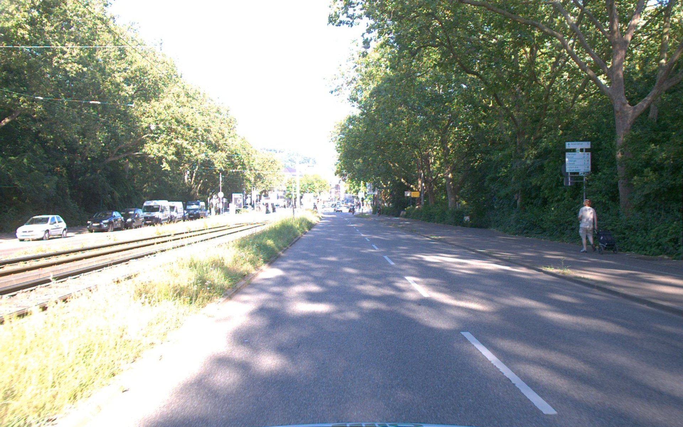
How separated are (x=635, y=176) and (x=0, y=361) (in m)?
17.5

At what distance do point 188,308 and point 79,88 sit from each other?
129 feet

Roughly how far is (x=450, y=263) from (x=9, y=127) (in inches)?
1561

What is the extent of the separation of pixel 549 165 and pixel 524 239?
11.5ft

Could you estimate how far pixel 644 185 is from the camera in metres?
17.9

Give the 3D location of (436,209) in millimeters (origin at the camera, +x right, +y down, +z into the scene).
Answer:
(8270, -49, 53191)

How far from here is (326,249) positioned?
20832 mm

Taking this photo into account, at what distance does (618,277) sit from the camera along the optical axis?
1211cm

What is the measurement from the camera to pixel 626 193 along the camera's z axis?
19640mm

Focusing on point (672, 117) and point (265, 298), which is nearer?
point (265, 298)

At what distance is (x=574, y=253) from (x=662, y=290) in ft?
24.3

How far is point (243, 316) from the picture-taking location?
8.12 metres

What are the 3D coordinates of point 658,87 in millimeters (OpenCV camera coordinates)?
(10775, -4041, 19891)

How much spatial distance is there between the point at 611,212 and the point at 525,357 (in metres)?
16.6

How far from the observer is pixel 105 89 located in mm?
40478

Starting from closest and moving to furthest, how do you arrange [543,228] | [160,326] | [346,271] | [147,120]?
[160,326], [346,271], [543,228], [147,120]

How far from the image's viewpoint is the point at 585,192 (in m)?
23.3

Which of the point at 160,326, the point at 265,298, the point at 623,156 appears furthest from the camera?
the point at 623,156

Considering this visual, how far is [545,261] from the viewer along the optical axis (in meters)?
15.7

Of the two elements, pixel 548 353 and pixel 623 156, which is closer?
pixel 548 353

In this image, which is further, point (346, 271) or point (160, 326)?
point (346, 271)

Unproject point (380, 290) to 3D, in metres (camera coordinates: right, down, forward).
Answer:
(0.62, 1.43, 10.65)

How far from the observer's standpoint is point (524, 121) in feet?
102
